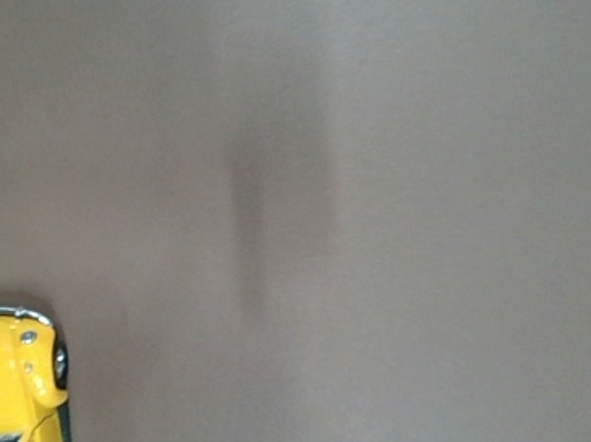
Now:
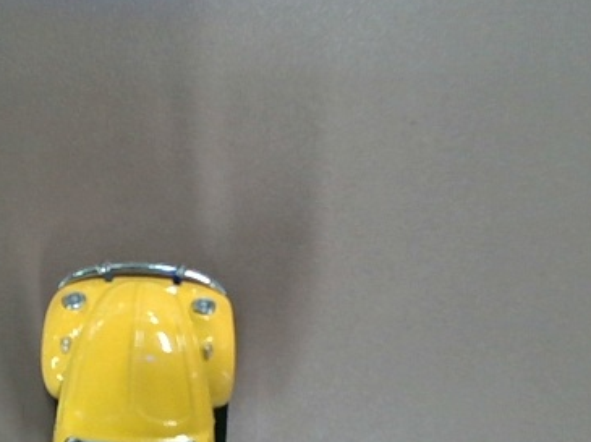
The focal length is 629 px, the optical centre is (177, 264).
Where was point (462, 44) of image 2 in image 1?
[201, 138]
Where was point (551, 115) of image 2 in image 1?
[276, 185]
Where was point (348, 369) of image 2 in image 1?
[150, 384]
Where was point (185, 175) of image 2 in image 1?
[13, 249]
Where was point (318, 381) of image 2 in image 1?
[128, 393]
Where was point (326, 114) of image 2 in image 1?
[107, 198]
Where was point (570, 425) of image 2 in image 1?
[327, 418]
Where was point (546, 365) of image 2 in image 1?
[301, 373]
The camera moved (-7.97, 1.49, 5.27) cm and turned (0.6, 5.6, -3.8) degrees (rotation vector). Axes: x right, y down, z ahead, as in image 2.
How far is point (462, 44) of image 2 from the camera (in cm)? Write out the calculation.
Same point in image 1: (201, 138)
Lens distortion: small
Without the rotation = (201, 138) rotated by (-0.6, -5.6, 3.8) degrees = (148, 145)
Parallax in x = 148 - 462 = -314 px
Pixels from centre = 148 - 177 = -29 px
Depth = (focal length · move right - pixels from centre · move ahead) / parallax = (629 · (-7.97) - (-29) · 5.27) / (-314) = (-5013.13 - (-152.83)) / (-314) = -4860.3 / (-314) = 15.5 cm
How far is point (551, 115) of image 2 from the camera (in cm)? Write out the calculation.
Same point in image 1: (276, 185)
Lens distortion: small
Without the rotation = (276, 185) rotated by (-0.6, -5.6, 3.8) degrees = (218, 197)
Parallax in x = 218 - 551 = -333 px
Pixels from centre = 218 - 177 = 41 px
Depth = (focal length · move right - pixels from centre · move ahead) / parallax = (629 · (-7.97) - 41 · 5.27) / (-333) = (-5013.13 - 216.07) / (-333) = -5229.2 / (-333) = 15.7 cm
